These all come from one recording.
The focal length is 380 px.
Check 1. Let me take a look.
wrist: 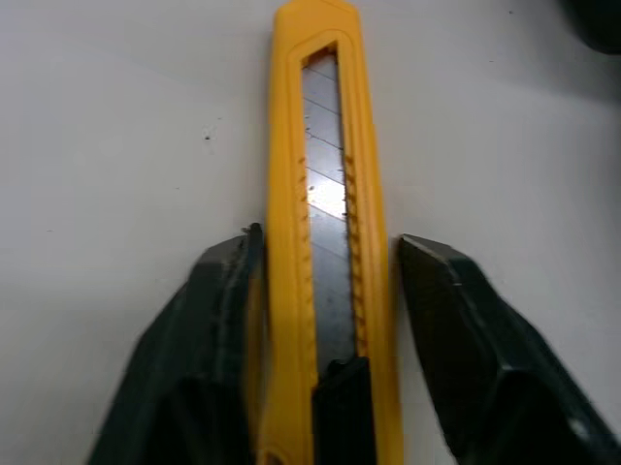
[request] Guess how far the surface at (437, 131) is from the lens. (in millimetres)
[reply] 103 millimetres.
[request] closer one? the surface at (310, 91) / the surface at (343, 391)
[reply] The surface at (343, 391).
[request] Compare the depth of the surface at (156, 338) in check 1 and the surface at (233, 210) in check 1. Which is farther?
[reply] The surface at (233, 210) in check 1.
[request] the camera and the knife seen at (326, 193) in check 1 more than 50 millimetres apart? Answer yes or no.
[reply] Yes.
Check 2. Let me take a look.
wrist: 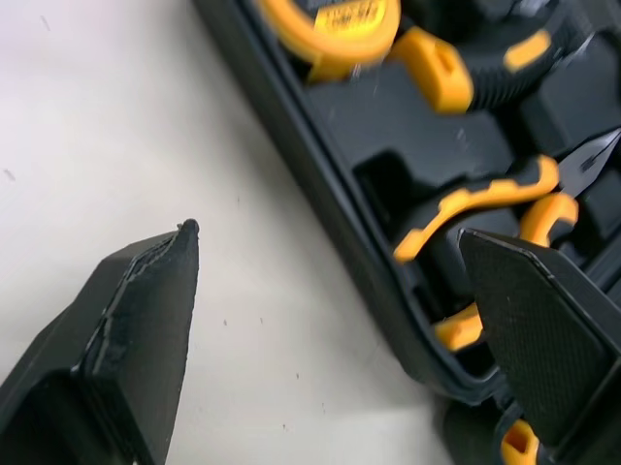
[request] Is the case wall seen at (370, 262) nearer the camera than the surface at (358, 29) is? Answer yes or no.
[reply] Yes.
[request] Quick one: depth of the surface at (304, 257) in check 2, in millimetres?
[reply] 150 millimetres.
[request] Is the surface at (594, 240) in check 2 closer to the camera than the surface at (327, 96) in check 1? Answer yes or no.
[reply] No.
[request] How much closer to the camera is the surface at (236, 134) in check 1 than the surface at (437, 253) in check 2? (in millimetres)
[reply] 43 millimetres.
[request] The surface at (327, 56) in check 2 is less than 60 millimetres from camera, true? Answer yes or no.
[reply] No.
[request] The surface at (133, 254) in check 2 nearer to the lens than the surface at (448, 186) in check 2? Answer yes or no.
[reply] Yes.
